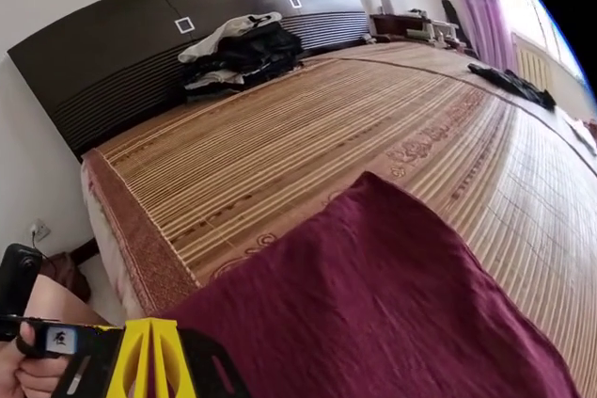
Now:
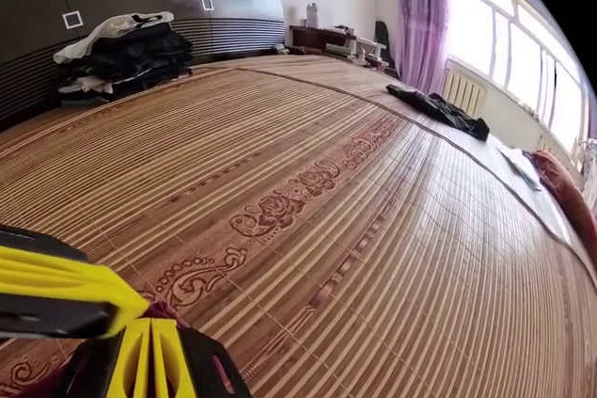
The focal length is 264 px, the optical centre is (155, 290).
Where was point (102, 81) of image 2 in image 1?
[235, 73]
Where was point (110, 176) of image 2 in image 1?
[279, 135]
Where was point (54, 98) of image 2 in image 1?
[179, 95]
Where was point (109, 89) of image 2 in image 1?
[240, 80]
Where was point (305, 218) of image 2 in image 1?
[433, 154]
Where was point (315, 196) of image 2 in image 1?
[435, 142]
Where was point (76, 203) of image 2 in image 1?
[260, 152]
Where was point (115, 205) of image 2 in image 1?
[294, 151]
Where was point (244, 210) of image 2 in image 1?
[392, 150]
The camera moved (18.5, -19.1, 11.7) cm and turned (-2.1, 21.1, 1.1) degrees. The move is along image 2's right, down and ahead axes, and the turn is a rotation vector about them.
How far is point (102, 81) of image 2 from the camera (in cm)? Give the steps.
In image 1: (235, 73)
Lens distortion: too large to triangulate
Depth: about 81.5 cm
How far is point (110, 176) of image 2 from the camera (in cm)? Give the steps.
In image 1: (279, 135)
Lens distortion: too large to triangulate
Depth: about 53.0 cm
